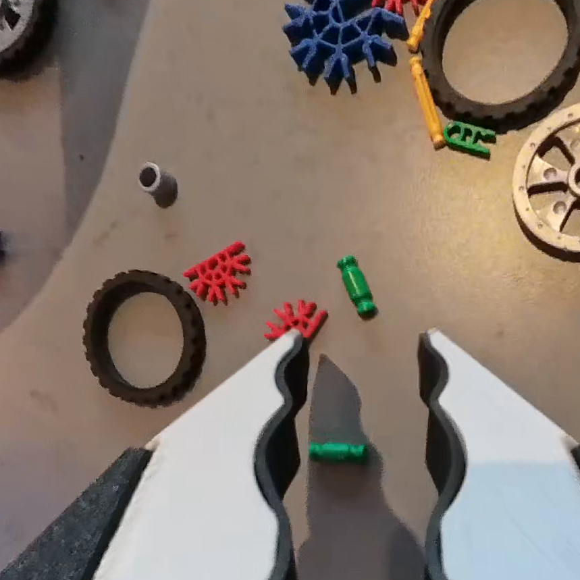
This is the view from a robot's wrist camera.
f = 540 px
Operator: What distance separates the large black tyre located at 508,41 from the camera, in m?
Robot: 0.162 m
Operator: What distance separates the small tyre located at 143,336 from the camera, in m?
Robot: 0.197 m
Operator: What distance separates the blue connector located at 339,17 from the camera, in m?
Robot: 0.180 m
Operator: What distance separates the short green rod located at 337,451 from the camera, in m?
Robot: 0.156 m
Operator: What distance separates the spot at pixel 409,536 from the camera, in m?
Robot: 0.149 m
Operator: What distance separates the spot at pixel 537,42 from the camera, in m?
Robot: 0.159 m
